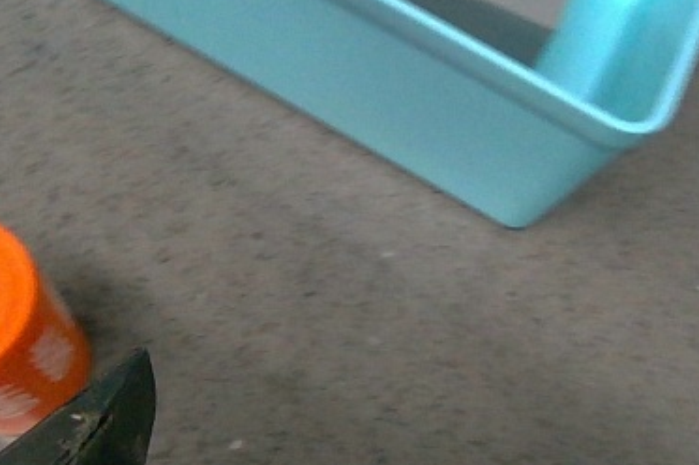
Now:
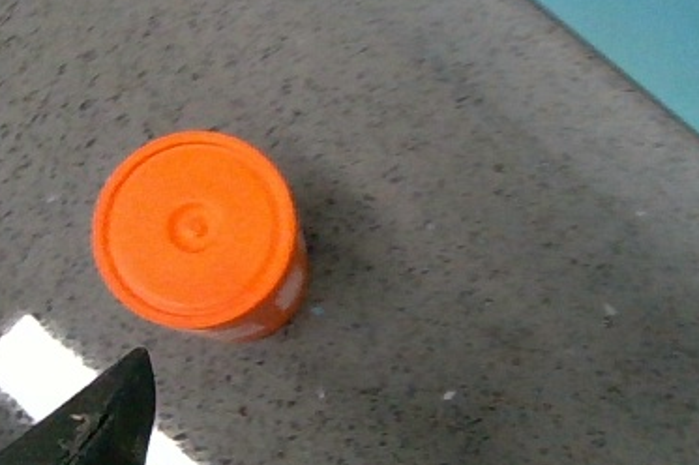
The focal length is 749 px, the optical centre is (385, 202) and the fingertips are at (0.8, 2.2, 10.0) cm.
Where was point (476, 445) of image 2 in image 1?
out of view
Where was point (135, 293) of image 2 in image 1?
out of view
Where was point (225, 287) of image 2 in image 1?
out of view
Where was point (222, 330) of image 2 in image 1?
out of view
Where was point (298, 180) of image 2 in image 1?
[73, 275]
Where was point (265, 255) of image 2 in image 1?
[7, 311]
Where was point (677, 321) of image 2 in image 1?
[434, 339]
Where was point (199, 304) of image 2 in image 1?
out of view
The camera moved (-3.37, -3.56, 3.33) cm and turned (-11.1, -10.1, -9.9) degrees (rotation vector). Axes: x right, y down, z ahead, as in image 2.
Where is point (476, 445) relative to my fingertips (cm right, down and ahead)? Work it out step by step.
Same point in image 1: out of view, so can't triangulate
Depth by eye ≈ 23.4 cm
Right of the camera = (x - centre x) * depth / focal length = (476 - 385) * 23.4 / 749 = 2.8 cm
Down from the camera = (y - centre y) * depth / focal length = (445 - 202) * 23.4 / 749 = 7.6 cm
Offset = (right, down, depth) - fingertips = (2.8, 7.6, 23.4) - (0.8, 2.2, 10.0) = (2.0, 5.4, 13.4) cm
Between the fingers? no
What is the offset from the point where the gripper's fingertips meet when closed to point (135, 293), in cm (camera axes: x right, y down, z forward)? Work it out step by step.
Same point in image 1: out of view, so can't triangulate
Depth by eye ≈ 16.4 cm
Right of the camera = (x - centre x) * depth / focal length = (135 - 385) * 16.4 / 749 = -5.5 cm
Down from the camera = (y - centre y) * depth / focal length = (293 - 202) * 16.4 / 749 = 2.0 cm
Offset = (right, down, depth) - fingertips = (-5.5, 2.0, 16.4) - (0.8, 2.2, 10.0) = (-6.3, -0.2, 6.4) cm
Between the fingers? no
